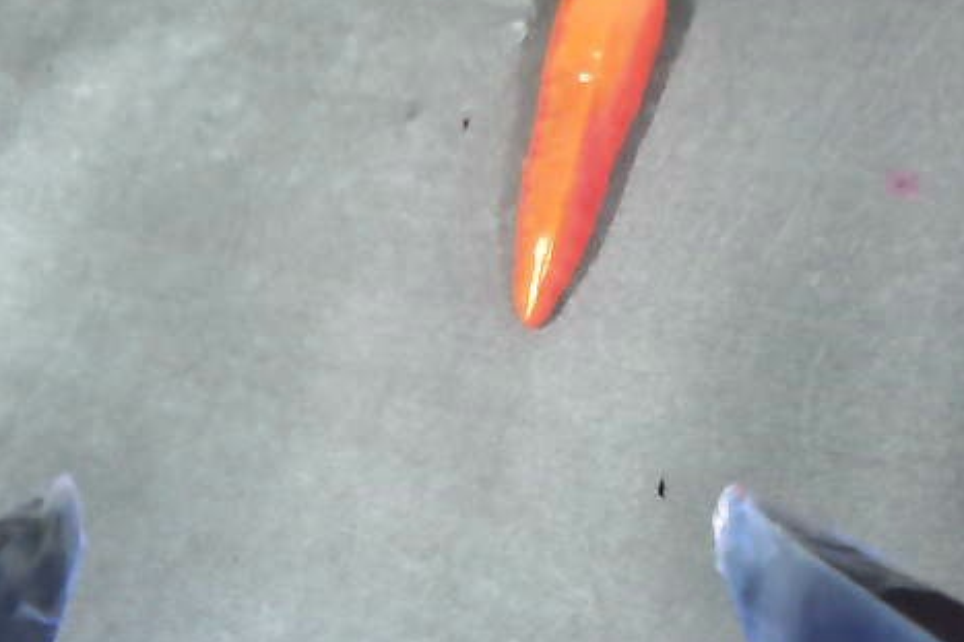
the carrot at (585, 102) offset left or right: Right by 6cm.
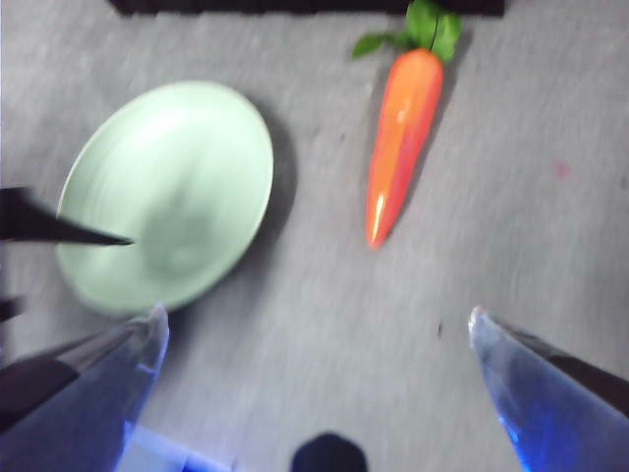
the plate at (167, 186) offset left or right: Left by 14cm.
